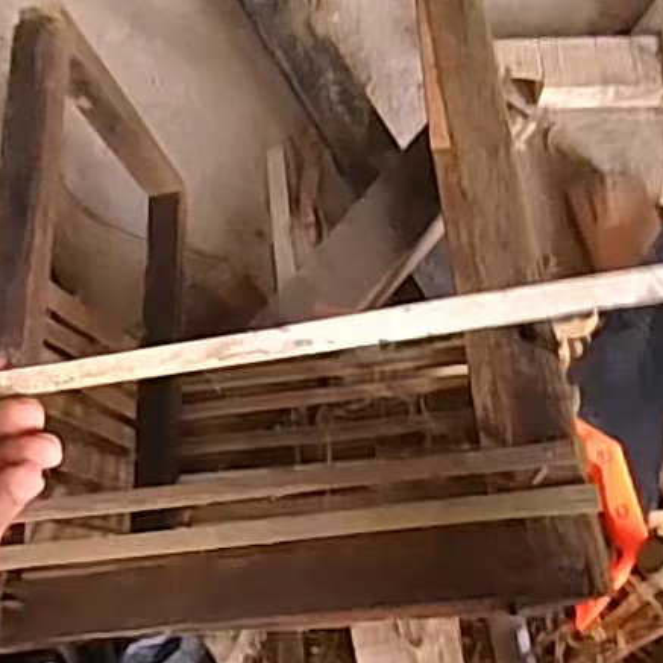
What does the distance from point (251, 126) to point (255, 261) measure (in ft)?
0.483

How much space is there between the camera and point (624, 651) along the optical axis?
698 mm

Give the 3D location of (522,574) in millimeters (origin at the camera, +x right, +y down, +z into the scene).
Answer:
(83, 105, 421)

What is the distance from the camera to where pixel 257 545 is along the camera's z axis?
0.429 m

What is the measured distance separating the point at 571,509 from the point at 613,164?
0.568 meters

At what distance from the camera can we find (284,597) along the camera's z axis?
43.0cm

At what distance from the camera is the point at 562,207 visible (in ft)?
2.896

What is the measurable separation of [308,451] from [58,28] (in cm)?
37.6

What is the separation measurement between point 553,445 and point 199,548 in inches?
6.57

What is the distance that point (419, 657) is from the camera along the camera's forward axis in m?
0.693

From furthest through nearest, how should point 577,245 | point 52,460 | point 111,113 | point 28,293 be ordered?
1. point 577,245
2. point 111,113
3. point 28,293
4. point 52,460

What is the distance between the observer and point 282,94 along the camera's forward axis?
36.05 inches

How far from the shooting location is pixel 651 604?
712 millimetres

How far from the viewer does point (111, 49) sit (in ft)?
3.049

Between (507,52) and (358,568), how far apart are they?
2.075ft

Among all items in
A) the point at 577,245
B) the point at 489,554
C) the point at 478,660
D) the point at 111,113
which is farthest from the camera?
the point at 577,245

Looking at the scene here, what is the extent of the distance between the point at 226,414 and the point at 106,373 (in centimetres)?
43.3

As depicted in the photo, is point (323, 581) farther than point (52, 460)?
Yes

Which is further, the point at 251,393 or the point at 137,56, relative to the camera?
the point at 137,56

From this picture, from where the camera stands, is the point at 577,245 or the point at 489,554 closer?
the point at 489,554

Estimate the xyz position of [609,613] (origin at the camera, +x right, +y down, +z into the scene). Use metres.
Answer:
(0.204, 0.207, 0.719)

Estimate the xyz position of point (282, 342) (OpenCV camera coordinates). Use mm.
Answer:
(-17, 4, 321)

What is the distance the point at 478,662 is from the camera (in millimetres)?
723
